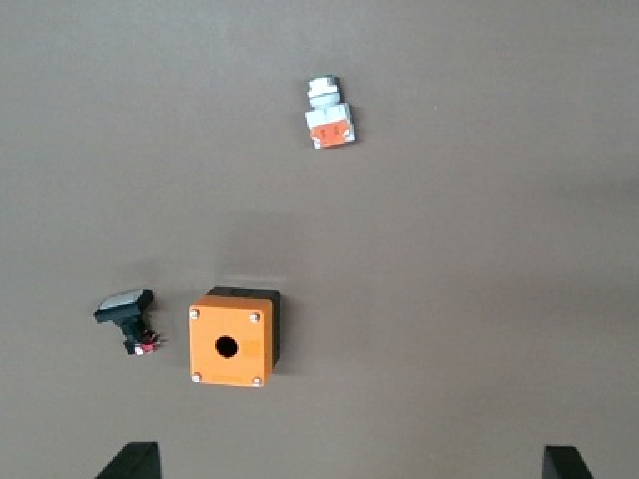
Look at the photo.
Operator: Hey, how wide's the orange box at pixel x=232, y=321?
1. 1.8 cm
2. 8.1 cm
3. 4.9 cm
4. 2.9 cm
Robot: 2.
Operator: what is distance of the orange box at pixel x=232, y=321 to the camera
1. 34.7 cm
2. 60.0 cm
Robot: 2.
